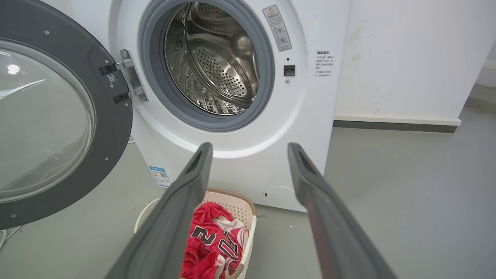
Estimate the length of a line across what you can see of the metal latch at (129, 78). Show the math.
Real span ≈ 11.4 cm
Edge pixels: (120, 52), (136, 95)
Span in pixels = √((136 − 120)² + (95 − 52)²) = 46 px
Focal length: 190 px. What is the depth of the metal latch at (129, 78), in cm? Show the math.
Distance = focal length × real span / span in pixels = 190 × 11.4 / 46 = 47.1 cm
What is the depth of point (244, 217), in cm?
58.7
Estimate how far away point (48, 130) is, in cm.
39.1
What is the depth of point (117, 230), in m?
0.68
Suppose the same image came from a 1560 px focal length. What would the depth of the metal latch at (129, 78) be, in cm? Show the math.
Distance = focal length × real span / span in pixels = 1560 × 11.4 / 46 = 386.6 cm
